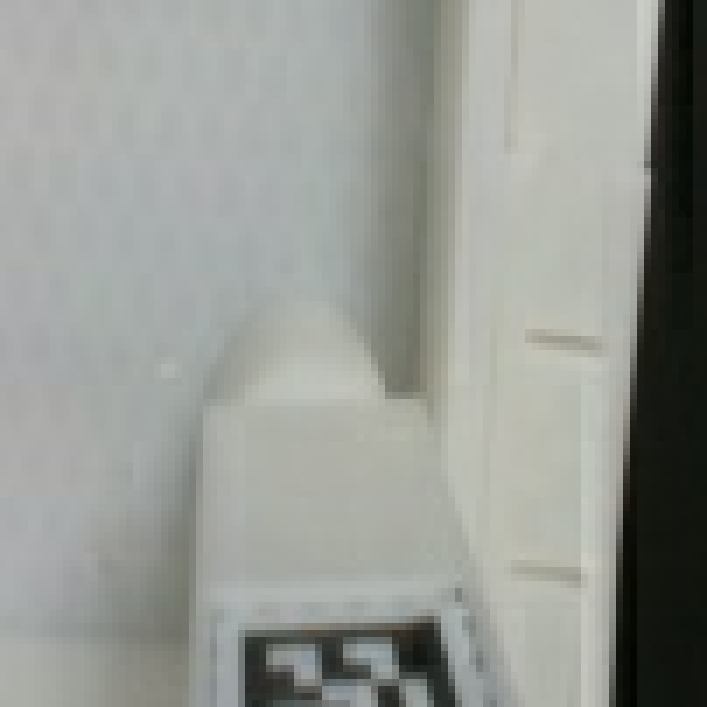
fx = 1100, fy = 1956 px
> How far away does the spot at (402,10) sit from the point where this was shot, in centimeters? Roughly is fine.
About 18 cm.
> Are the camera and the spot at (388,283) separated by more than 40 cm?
No.
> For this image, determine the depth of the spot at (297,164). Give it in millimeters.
About 181 mm.
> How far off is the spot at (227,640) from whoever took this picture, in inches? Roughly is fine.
About 4 in.
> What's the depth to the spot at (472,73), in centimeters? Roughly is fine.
About 16 cm.
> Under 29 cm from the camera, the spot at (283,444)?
Yes.
